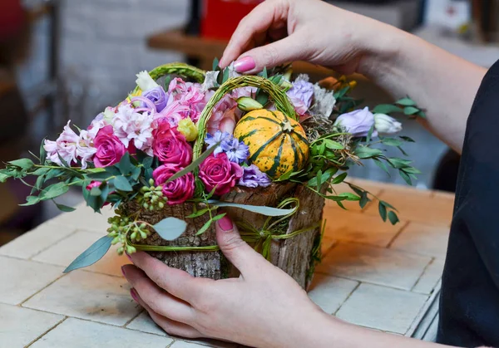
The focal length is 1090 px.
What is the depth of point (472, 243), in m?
0.988
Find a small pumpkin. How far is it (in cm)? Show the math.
Pixel: (274, 141)
Endpoints: (243, 117), (303, 166)
Apparent span = sqrt((303 - 243)**2 + (166 - 117)**2) = 77 px
True span ~ 7.0 cm
Depth = focal length * true span / apparent span = 1090 * 7.0 / 77 = 99.1 cm
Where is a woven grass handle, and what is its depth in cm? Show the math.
Pixel: (238, 84)
Endpoints: (197, 123), (279, 86)
Apparent span = sqrt((279 - 197)**2 + (123 - 86)**2) = 90 px
True span ~ 8.1 cm
Depth = focal length * true span / apparent span = 1090 * 8.1 / 90 = 98.1 cm
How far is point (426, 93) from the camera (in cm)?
121.5
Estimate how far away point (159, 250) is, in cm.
98.1
